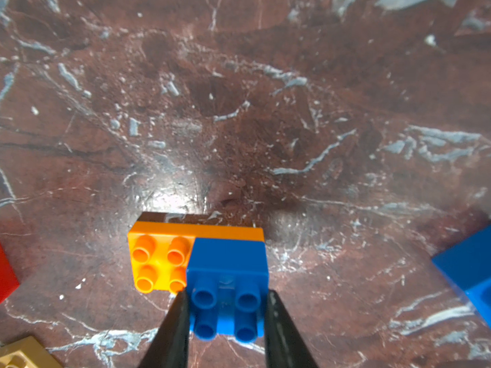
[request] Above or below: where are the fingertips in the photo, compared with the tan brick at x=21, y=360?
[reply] Above
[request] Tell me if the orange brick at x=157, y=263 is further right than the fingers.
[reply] No
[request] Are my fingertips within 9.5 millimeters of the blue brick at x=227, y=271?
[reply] No
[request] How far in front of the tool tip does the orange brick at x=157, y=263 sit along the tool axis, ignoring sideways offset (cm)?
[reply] 1.6 centimeters
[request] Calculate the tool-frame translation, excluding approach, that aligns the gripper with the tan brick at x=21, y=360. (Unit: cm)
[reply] Left by 13.0 centimeters, down by 7.7 centimeters
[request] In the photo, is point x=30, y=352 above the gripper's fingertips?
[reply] No
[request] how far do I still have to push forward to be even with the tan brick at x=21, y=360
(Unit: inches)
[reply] 0.6 inches
